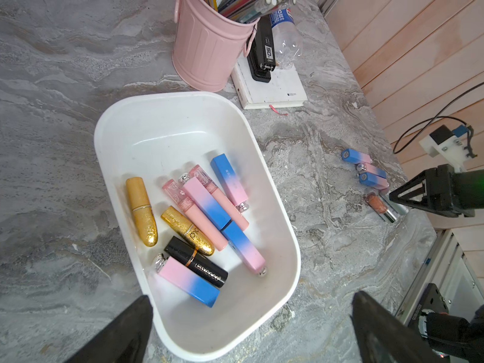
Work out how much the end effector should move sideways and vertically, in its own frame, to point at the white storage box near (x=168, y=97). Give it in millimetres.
Left: 91 mm / up: 68 mm.

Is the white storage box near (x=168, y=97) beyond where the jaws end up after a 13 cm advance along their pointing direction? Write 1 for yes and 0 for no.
1

